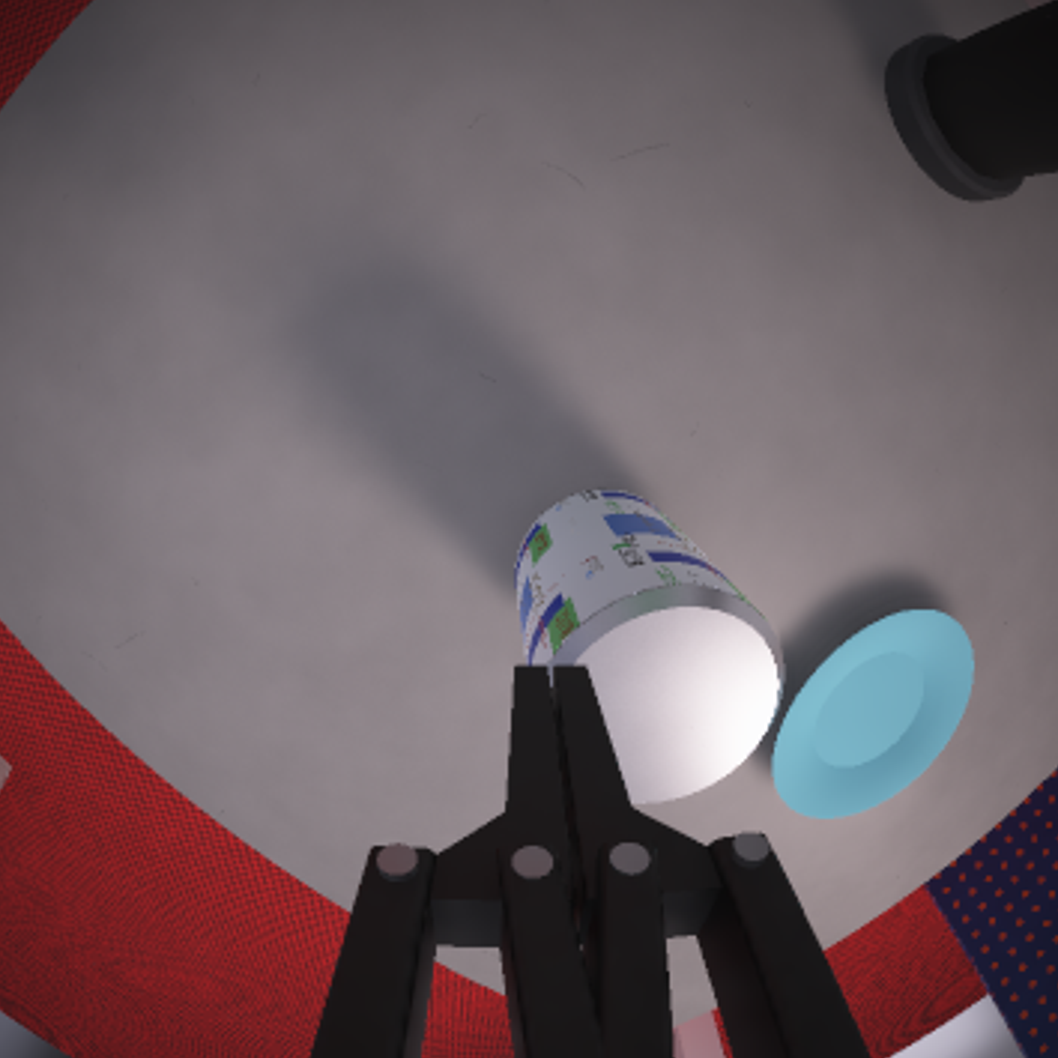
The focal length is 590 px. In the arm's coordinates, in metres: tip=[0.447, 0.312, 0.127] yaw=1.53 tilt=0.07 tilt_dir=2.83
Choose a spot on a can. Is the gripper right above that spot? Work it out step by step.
Can: pixel (650, 641)
Going straight down, the gripper lands at: (511, 490)
Offset right in the image ≈ 0.029 m
Offset up in the image ≈ -0.011 m
Image right, in the arm's axes = (cos(yaw), sin(yaw)) = (cos(1.53), sin(1.53)) = (0.041, 0.999)
Image up, in the arm's axes = (-sin(yaw), cos(yaw)) = (-0.999, 0.041)
Move = offset right × image right + offset up × image up = 0.029 × (0.041, 0.999) + (-0.011) × (-0.999, 0.041) = (0.012, 0.029) m
New position = tip + move = (0.447, 0.312) + (0.012, 0.029) = (0.459, 0.341) m
Distance to move = √(0.012² + 0.029²) = 0.031 m
Lined up (within 0.02 m)? 0.031 ≥ 0.02, so no
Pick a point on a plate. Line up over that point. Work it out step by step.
Plate: pixel (874, 715)
Going straight down, the gripper lands at: (511, 490)
Offset right in the image ≈ 0.216 m
Offset up in the image ≈ -0.123 m
Image right, in the arm's axes = (cos(yaw), sin(yaw)) = (cos(1.53), sin(1.53)) = (0.041, 0.999)
Image up, in the arm's axes = (-sin(yaw), cos(yaw)) = (-0.999, 0.041)
Move = offset right × image right + offset up × image up = 0.216 × (0.041, 0.999) + (-0.123) × (-0.999, 0.041) = (0.132, 0.211) m
New position = tip + move = (0.447, 0.312) + (0.132, 0.211) = (0.579, 0.523) m
Distance to move = √(0.132² + 0.211²) = 0.249 m
Already lined up (within 0.02 m)? 0.249 ≥ 0.02, so no
